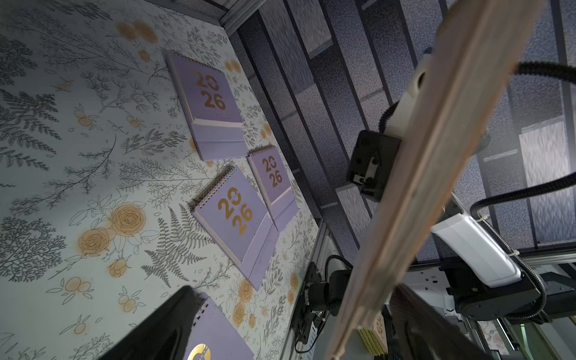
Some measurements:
Question: Where does the back lavender calendar at 232,214 sit laterally compared with the fingertips? (in metres) Digits only. Positive means right.
Answer: -0.119

